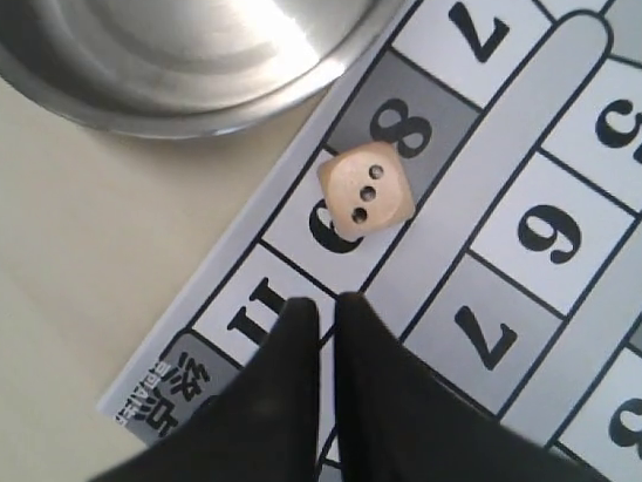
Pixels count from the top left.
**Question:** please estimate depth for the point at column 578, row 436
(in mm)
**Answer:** 224mm

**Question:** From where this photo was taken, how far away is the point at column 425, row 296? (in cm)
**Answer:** 22.7cm

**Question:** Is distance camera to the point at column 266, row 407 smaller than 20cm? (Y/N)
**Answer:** Y

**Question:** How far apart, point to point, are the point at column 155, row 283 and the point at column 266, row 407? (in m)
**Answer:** 0.171m

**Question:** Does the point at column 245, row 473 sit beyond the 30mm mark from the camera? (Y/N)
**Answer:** Y

